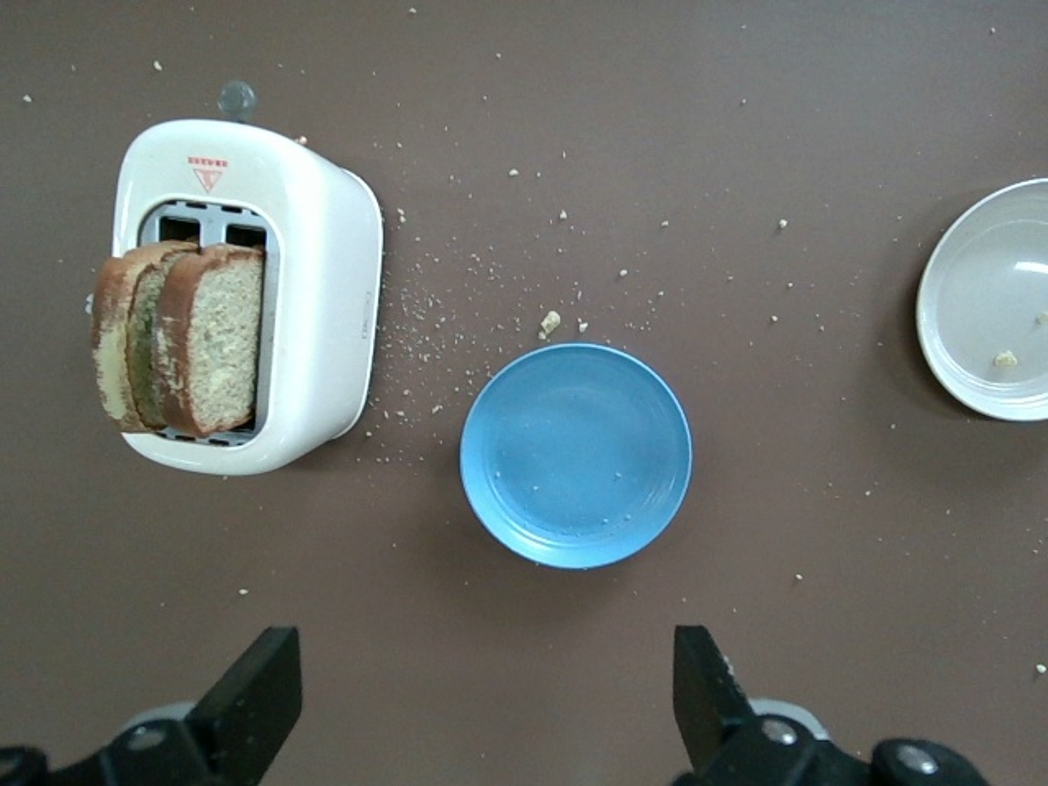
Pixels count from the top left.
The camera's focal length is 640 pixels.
* **the blue plate span across:** 7.8 inches
* **viewer distance to the white toaster:** 14.9 inches
* **camera depth of the blue plate:** 22.0 inches
* **the brown wholegrain bread slice near (x=133, y=277) observed depth:** 13.0 inches
